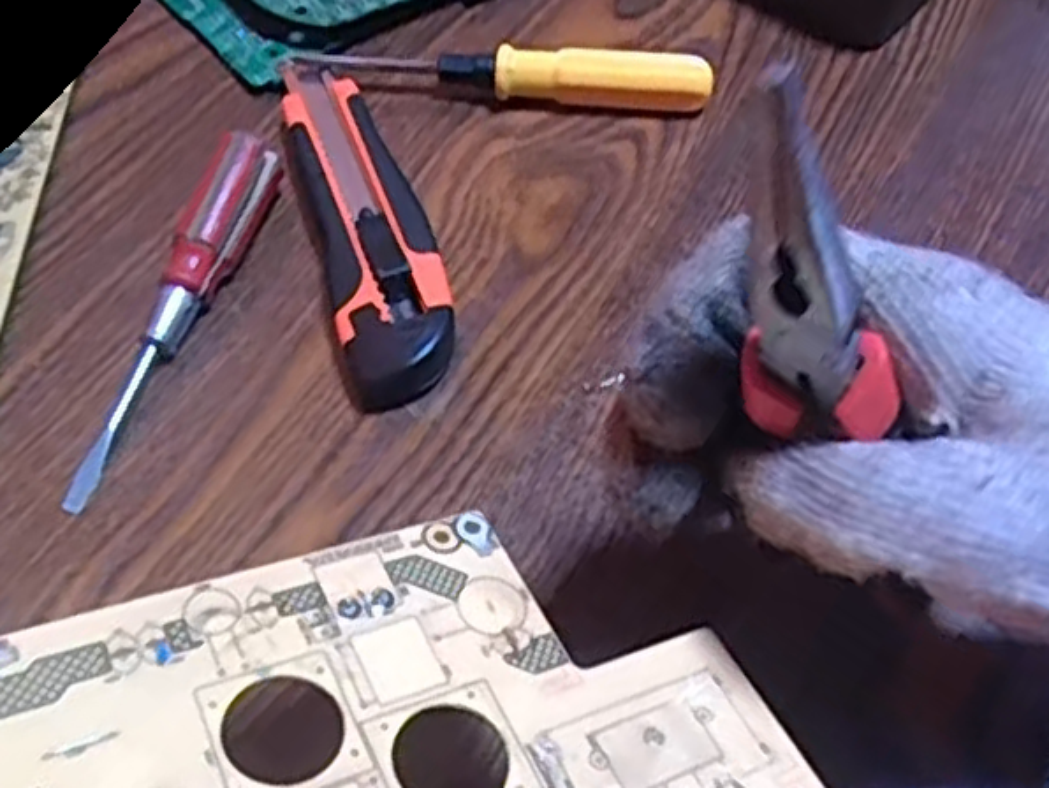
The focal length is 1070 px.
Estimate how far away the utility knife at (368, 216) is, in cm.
38.0
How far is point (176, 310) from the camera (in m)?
0.344
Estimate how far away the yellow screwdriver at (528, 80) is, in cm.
41.9
